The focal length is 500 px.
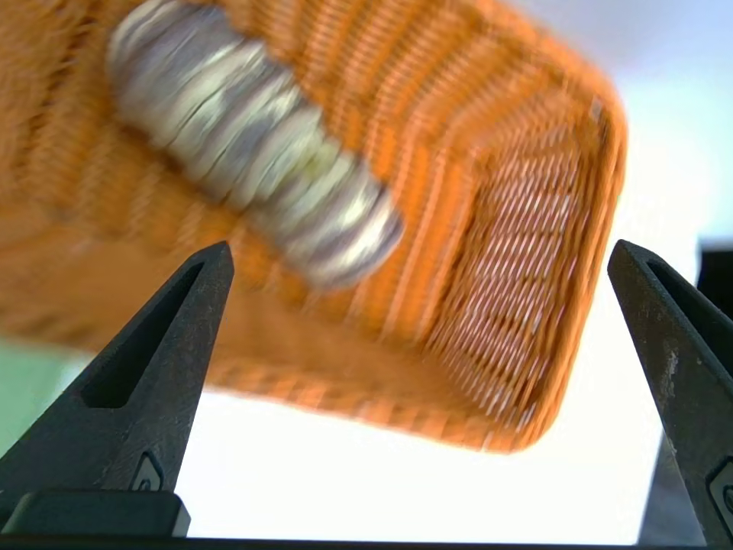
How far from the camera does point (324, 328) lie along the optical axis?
25.4cm

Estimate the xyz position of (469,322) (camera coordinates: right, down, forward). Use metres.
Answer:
(0.058, 0.027, 0.275)

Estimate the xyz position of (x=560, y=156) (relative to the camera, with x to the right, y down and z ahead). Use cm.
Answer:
(10.5, -6.4, 26.6)

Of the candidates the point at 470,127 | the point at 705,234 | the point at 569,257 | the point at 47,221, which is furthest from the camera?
the point at 705,234

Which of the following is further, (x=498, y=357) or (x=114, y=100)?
(x=498, y=357)

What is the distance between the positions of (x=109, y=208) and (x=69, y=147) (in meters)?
0.031

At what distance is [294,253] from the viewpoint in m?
0.234

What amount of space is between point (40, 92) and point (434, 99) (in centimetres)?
18.9

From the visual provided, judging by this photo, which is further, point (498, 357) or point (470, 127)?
point (470, 127)

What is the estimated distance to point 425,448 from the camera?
1.002ft

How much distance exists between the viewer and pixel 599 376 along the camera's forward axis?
361mm

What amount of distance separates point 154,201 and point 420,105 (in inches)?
5.92

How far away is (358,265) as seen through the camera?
0.230 meters

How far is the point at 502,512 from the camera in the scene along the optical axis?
326 mm

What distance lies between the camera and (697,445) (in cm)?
8.2

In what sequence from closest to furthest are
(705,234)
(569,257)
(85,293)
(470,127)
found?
(85,293) < (569,257) < (470,127) < (705,234)

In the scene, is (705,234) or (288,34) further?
(705,234)

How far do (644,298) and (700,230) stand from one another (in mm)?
353

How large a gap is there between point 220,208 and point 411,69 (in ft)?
0.401

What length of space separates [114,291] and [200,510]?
0.135 meters

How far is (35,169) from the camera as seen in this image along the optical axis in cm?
21.6

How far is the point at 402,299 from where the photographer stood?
0.944 feet

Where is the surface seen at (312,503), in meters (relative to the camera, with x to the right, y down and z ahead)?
(-0.030, 0.129, 0.277)
